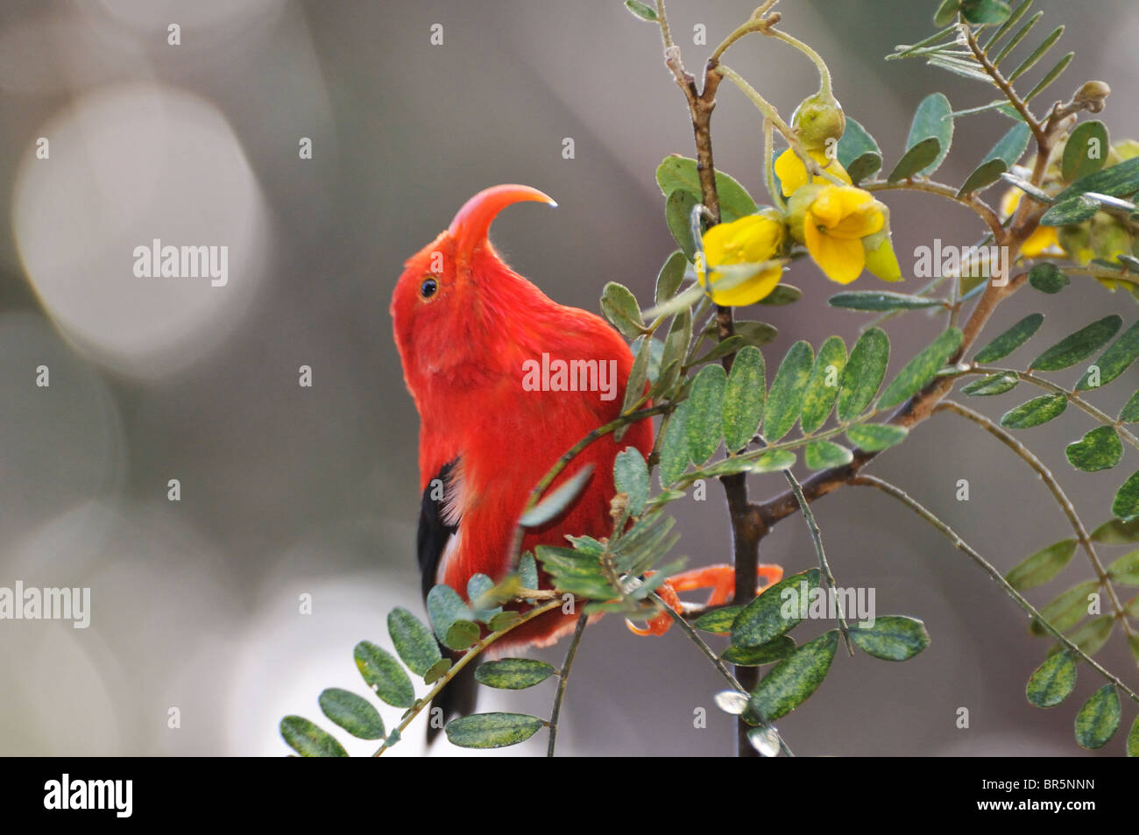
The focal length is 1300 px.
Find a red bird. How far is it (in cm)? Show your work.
Location: (505, 413)
Edges: (459, 212), (555, 640)
Span in pixels = sqrt((555 - 459)^2 + (640 - 212)^2) = 439 px
Real span: about 9.0 cm
Distance from the camera = focal length * real span / span in pixels = 1300 * 9.0 / 439 = 26.7 cm
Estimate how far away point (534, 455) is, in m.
0.262
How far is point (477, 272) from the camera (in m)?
0.266
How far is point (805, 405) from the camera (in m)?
0.216
